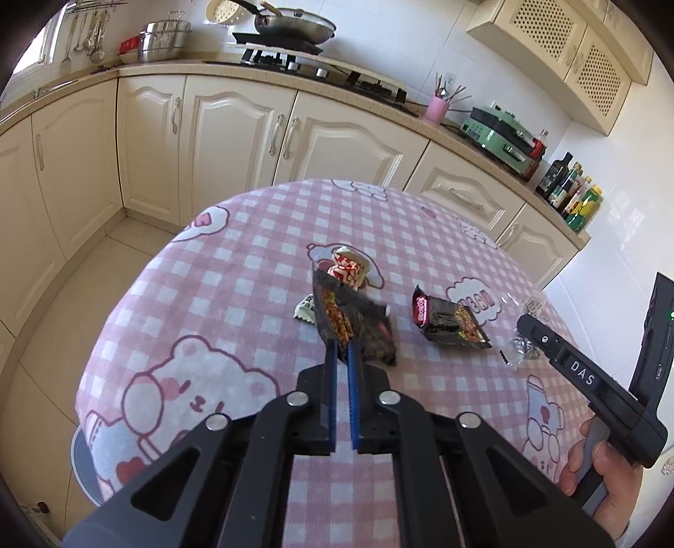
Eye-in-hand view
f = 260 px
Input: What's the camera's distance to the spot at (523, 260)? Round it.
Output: About 87 cm.
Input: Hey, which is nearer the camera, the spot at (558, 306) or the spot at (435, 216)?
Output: The spot at (435, 216).
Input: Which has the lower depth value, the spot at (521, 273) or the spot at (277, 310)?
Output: The spot at (277, 310).
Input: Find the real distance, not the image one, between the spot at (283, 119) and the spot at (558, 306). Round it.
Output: About 130 cm.
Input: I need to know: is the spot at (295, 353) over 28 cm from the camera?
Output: No.
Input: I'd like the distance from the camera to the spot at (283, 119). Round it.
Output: About 66 cm.
